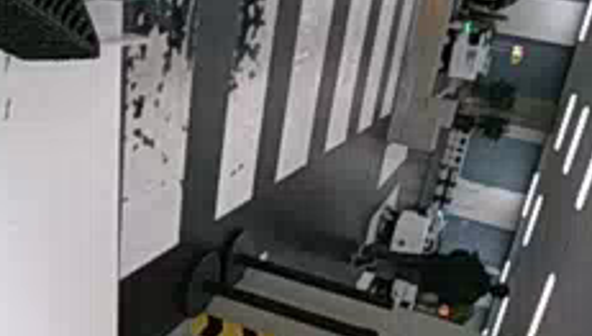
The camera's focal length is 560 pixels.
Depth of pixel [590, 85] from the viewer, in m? 9.784
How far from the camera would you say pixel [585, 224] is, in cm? 716.4
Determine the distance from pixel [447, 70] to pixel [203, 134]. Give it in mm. 7171
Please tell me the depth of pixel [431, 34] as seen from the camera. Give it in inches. 274.6
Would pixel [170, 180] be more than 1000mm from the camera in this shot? Yes
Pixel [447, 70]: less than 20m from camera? Yes
